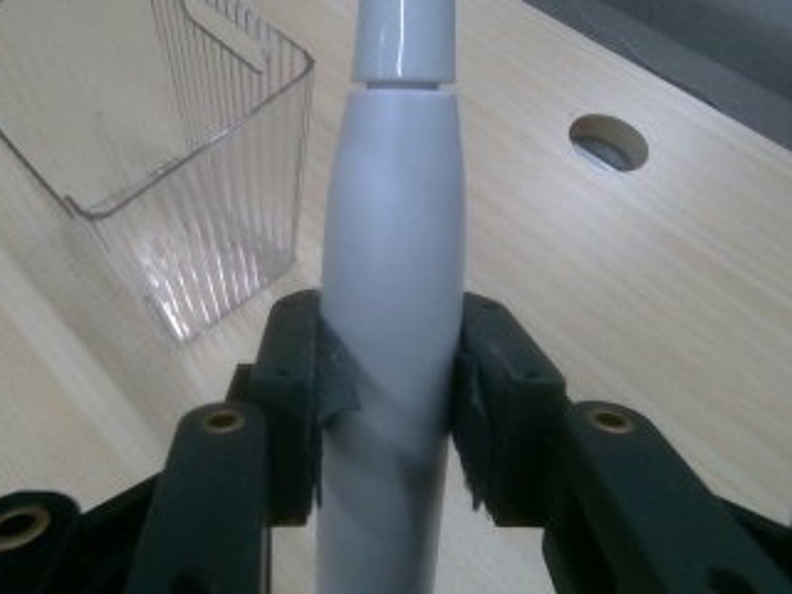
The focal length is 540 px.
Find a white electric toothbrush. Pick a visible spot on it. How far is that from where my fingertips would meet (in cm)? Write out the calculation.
Where the fingertips would meet: pixel (375, 328), depth ≈ 11.2 cm
White electric toothbrush: pixel (394, 241), depth ≈ 8.2 cm
Forward = object depth - fingertip depth = 8.2 - 11.2 = -3.0 cm
Right of the fingertips ≈ 0.1 cm
Down from the fingertips ≈ -1.5 cm
Total distance = √(forward² + right² + down²) = √((-3.0)² + 0.1² + (-1.5)²) = 3.4 cm
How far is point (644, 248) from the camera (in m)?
0.288
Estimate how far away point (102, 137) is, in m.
0.263
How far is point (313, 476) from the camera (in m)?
0.077
